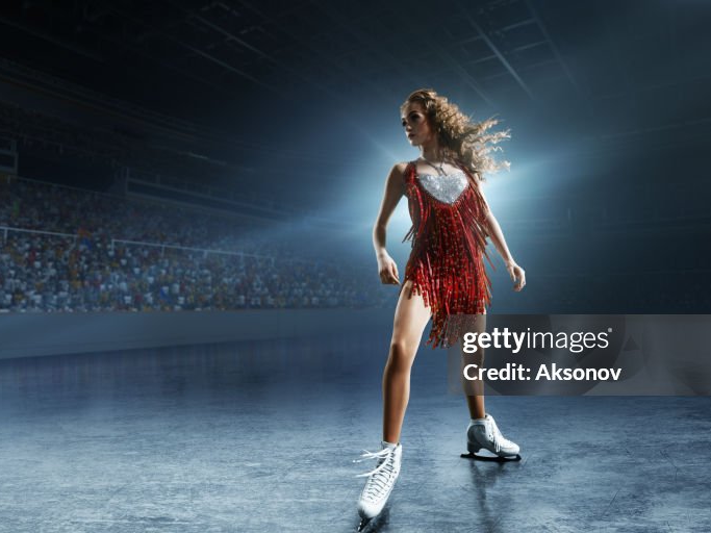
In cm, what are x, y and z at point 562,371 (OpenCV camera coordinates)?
(230, 116, 698)

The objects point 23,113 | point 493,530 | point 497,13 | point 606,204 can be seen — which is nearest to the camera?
point 493,530

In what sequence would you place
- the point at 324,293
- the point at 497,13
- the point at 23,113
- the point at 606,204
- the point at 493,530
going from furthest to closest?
1. the point at 606,204
2. the point at 324,293
3. the point at 23,113
4. the point at 497,13
5. the point at 493,530

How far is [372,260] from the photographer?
76.0ft

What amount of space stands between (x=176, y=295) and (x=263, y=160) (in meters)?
7.59

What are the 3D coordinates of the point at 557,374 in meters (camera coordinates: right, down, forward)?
(2.25, 1.20, 7.00)

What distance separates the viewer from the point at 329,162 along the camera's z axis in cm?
2072

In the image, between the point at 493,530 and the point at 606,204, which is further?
the point at 606,204

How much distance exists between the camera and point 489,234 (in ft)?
9.69

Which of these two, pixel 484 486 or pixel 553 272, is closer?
pixel 484 486

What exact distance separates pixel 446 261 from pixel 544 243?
23.6m

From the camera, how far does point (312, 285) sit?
19.1 metres

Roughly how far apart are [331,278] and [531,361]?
1252cm

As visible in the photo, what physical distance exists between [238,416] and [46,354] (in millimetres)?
7791

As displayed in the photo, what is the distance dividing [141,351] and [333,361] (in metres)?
4.51

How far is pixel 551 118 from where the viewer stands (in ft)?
54.4

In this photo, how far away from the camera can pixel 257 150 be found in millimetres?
19833

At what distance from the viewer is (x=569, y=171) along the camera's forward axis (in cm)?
1847

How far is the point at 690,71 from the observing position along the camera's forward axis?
1440 cm

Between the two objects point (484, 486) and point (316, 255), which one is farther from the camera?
point (316, 255)

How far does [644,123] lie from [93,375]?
14399mm

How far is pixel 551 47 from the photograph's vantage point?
13.7 meters

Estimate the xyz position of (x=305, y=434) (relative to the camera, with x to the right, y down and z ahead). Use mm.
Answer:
(-298, 997, 3694)
